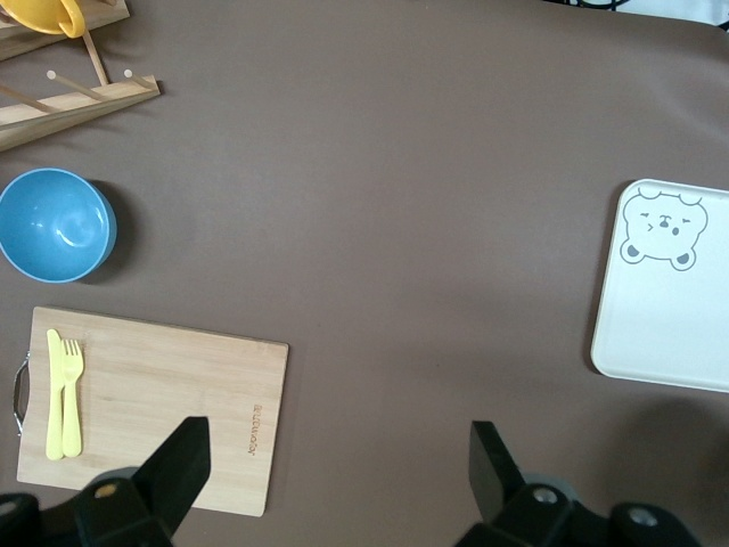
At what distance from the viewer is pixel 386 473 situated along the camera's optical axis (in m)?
0.604

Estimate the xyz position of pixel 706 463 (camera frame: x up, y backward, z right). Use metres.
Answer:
(-0.258, -0.613, 0.474)

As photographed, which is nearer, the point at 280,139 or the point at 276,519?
the point at 280,139

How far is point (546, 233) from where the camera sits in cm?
58.3

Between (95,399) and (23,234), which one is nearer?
(23,234)

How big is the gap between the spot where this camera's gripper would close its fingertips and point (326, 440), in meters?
0.465

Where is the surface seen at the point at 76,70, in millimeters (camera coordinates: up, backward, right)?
(264, -554, -369)

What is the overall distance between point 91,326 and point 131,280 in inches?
3.00

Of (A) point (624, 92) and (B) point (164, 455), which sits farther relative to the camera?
(A) point (624, 92)

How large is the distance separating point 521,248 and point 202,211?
1.381 feet

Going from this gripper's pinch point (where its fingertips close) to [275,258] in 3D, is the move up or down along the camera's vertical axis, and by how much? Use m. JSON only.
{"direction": "up", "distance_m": 0.089}

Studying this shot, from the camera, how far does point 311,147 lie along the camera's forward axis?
1.863 ft

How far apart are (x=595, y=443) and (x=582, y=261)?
0.833 feet

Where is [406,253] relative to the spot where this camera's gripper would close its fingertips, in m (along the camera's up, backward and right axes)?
(0.095, -0.417, 0.060)

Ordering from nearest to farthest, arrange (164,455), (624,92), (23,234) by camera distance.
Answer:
(164,455), (23,234), (624,92)

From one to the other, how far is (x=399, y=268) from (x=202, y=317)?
0.268m

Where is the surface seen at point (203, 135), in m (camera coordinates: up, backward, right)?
(0.184, -0.564, -0.211)

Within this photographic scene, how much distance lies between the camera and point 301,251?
0.578m

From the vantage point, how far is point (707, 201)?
58.2 centimetres

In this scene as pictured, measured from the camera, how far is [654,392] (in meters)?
0.603

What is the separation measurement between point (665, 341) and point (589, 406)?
13.5 cm

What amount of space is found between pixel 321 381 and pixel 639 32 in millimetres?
614

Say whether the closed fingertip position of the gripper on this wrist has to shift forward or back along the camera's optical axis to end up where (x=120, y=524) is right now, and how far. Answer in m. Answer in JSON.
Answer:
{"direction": "back", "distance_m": 0.073}

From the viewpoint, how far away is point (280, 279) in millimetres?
580

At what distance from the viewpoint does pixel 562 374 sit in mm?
599

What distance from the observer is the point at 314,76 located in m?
0.561

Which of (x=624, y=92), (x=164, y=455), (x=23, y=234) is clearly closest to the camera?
(x=164, y=455)
